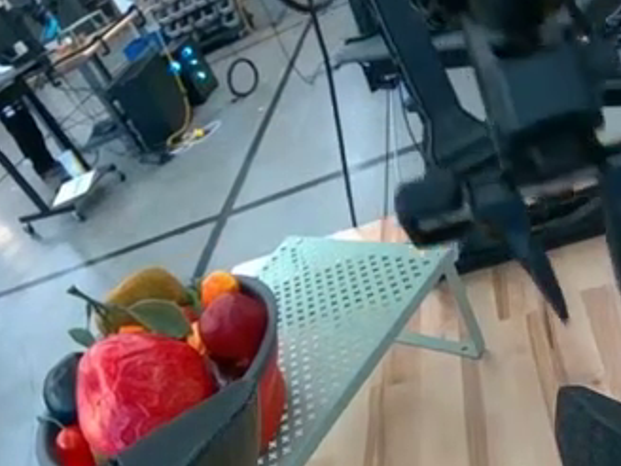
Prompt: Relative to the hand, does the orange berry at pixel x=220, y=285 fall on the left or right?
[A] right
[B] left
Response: B

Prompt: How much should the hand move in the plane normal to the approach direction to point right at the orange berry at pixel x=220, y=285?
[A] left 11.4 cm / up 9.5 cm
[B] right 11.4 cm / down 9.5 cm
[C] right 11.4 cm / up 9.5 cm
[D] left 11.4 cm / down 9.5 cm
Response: D

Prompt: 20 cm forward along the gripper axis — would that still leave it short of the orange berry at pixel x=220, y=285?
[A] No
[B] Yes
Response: B

